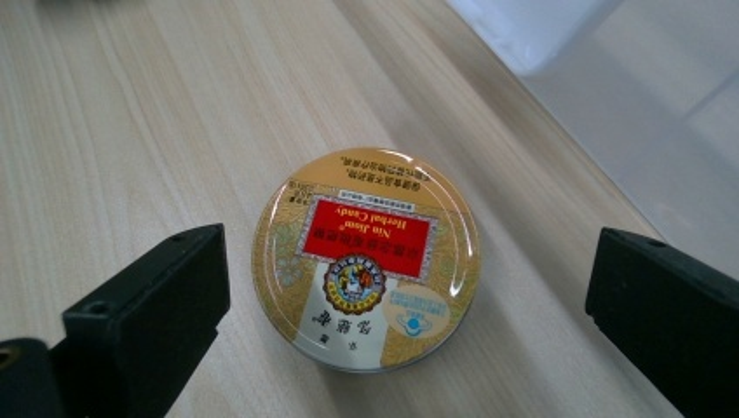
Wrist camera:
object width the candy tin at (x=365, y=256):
68 mm
